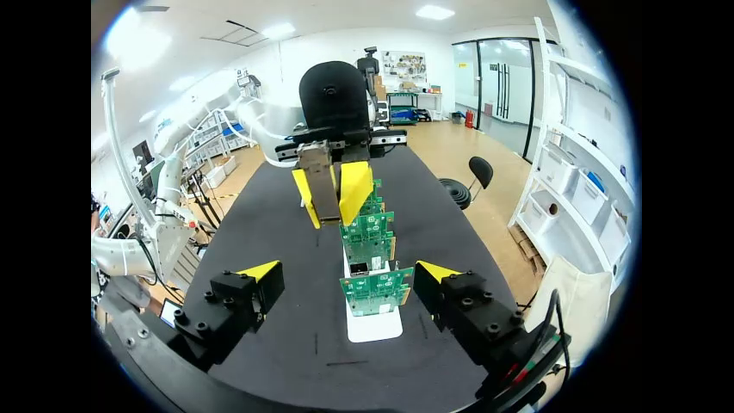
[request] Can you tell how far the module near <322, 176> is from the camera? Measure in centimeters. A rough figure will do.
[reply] 9 centimetres
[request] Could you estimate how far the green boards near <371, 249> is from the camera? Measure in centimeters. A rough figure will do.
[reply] 24 centimetres
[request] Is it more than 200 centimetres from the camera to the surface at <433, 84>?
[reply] yes
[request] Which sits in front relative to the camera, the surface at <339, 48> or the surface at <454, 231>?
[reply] the surface at <454, 231>
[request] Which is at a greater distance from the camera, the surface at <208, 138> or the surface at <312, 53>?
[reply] the surface at <208, 138>
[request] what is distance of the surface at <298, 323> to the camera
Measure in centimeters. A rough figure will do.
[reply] 23 centimetres
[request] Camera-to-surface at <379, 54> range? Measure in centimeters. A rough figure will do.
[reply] 285 centimetres
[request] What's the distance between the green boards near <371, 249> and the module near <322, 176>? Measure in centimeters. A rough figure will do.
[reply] 17 centimetres
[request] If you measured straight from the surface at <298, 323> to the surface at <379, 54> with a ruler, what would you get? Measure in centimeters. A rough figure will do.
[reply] 421 centimetres
